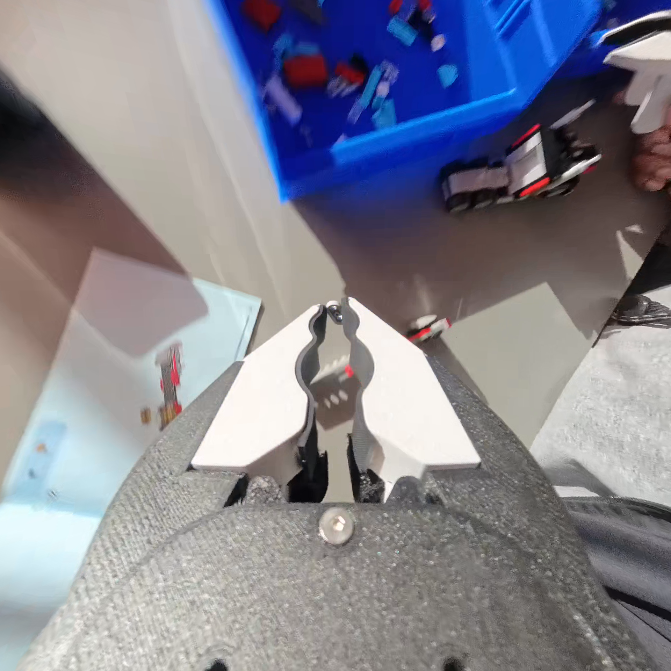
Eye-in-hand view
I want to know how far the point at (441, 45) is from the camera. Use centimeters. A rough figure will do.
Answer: 25
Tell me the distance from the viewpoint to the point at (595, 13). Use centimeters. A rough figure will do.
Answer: 17
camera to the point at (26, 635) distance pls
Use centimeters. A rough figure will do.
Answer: 20
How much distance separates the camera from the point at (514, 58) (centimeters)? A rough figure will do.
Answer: 21
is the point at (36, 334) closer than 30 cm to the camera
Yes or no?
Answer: yes
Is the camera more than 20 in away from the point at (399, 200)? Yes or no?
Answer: no
